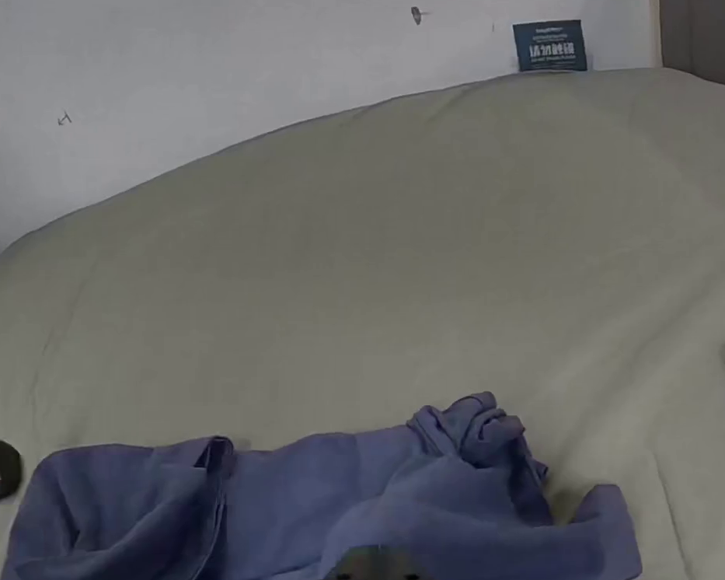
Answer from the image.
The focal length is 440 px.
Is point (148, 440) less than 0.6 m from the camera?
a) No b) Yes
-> b
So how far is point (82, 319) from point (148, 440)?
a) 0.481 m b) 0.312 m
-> b
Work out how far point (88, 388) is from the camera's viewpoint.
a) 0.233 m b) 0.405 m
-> b
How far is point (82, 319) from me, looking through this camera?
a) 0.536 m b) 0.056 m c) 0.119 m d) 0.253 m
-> a
